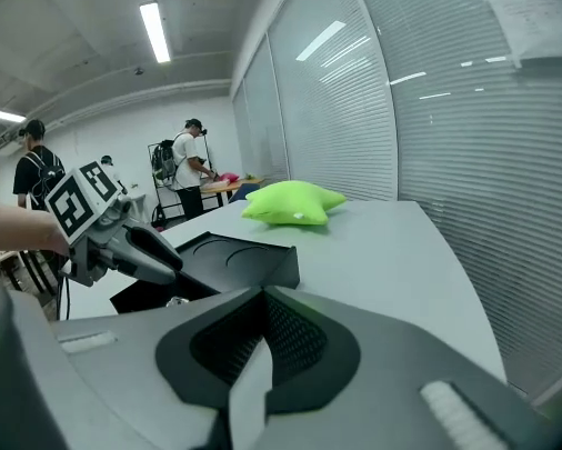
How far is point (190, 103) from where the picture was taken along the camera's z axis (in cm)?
267.0

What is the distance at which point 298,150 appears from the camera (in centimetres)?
135.3

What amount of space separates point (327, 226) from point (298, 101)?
3.689 feet

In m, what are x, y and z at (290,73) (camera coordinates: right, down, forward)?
(0.099, -1.222, 1.058)

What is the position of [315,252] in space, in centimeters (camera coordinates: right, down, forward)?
(8.6, 6.9, 41.1)

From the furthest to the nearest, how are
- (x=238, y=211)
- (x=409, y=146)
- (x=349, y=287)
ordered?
(x=238, y=211) > (x=409, y=146) > (x=349, y=287)

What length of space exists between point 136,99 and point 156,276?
4.037 metres

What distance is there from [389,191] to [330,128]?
53.6cm

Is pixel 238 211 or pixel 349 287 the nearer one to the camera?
pixel 349 287

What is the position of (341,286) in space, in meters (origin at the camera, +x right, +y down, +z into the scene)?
(0.110, 0.112, 0.294)

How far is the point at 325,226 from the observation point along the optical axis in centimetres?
54.5

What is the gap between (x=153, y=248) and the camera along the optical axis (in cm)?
22.3

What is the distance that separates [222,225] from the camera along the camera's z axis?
2.234 ft

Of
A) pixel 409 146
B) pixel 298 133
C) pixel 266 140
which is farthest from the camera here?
pixel 266 140

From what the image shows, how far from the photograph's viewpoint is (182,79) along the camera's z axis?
7.540ft

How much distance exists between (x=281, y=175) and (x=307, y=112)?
2.523ft

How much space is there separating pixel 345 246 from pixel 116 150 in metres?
4.353

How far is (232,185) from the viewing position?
2.028 metres

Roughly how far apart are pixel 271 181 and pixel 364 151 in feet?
4.742

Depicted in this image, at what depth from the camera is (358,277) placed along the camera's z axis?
1.011 ft

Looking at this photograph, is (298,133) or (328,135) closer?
(328,135)

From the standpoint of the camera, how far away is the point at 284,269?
26.3cm
